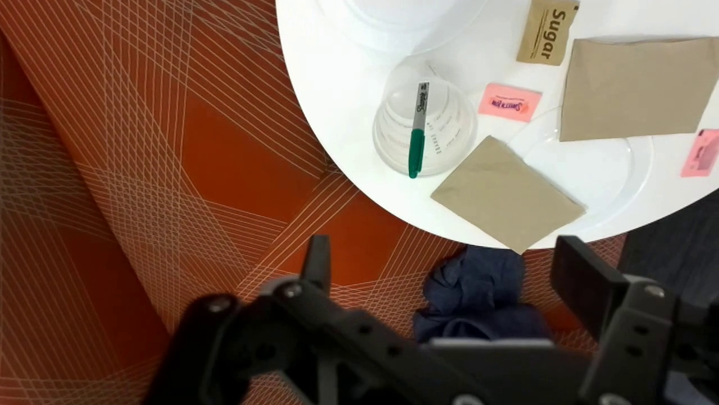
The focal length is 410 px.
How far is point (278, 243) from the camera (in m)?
0.910
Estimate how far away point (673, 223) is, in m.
1.393
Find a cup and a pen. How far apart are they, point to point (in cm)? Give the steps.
Cup: pixel (387, 144), depth ≈ 39.0 cm
Pen: pixel (418, 133), depth ≈ 39.2 cm
Offset in the image plane ≈ 3.1 cm
Depth offset = 39.2 - 39.0 = 0.2 cm
Total distance = √(offset in the image plane² + depth offset²) = √(3.1² + 0.2²) = 3.1 cm
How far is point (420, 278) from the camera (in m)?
0.951
